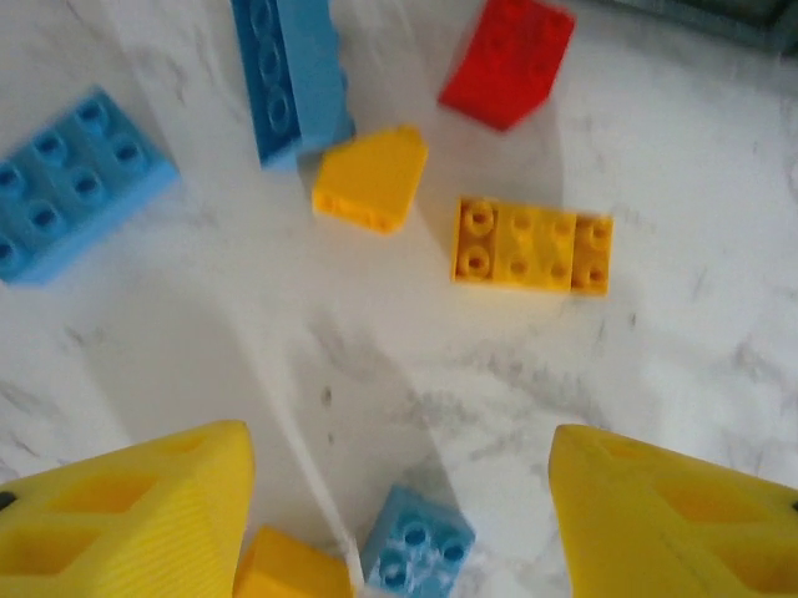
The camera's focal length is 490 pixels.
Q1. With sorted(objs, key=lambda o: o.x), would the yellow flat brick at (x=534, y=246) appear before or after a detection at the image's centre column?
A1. After

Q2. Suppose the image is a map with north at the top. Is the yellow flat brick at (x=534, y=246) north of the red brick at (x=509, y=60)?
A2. No

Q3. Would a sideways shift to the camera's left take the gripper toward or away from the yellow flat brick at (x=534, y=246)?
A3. Away from

